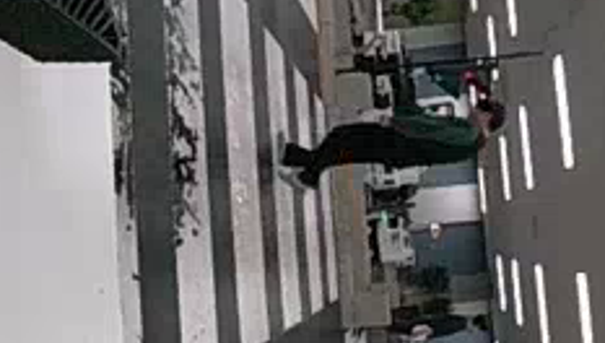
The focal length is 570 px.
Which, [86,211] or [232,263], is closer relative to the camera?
[86,211]

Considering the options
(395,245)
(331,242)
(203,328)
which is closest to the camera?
(203,328)

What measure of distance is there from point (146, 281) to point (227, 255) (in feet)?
2.917

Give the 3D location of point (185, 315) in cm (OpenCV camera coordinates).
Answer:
(-50.7, 63.1, 245.2)

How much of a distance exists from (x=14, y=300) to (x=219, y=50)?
2940 mm

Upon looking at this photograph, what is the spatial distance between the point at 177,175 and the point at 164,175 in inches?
4.68

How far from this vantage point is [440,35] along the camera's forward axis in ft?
41.260

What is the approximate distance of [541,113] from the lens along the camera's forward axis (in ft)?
23.983

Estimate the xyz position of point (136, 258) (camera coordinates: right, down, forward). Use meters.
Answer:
(-0.612, 0.324, 2.099)

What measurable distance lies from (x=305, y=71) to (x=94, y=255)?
5.293m

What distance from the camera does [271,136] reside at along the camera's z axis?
4.176 metres

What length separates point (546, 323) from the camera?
25.467 ft

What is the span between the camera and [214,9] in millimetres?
3237

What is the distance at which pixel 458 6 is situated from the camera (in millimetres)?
12039

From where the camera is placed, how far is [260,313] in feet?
11.496

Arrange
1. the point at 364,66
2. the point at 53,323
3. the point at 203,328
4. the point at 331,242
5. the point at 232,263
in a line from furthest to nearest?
the point at 364,66
the point at 331,242
the point at 232,263
the point at 203,328
the point at 53,323

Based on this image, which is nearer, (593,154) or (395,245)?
(593,154)

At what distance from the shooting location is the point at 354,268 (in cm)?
697.6

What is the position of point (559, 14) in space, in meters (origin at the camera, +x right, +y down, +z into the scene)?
(2.825, -1.723, 6.152)

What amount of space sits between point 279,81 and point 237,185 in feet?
4.962

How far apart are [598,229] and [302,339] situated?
3.097 m

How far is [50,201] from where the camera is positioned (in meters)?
0.492

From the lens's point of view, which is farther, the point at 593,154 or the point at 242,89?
the point at 593,154
